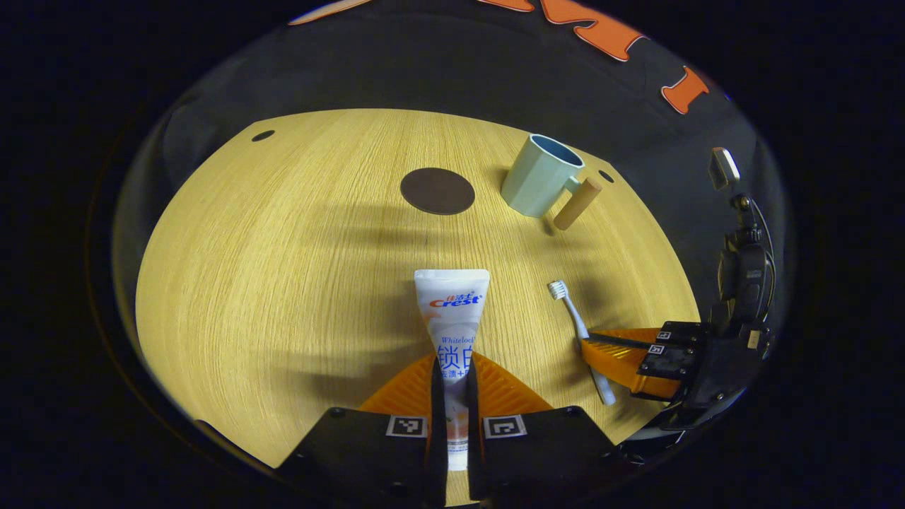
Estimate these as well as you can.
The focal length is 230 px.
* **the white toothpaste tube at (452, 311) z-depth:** 128 millimetres.
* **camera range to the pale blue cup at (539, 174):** 229 millimetres.
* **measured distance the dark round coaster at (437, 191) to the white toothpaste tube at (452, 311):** 190 millimetres.
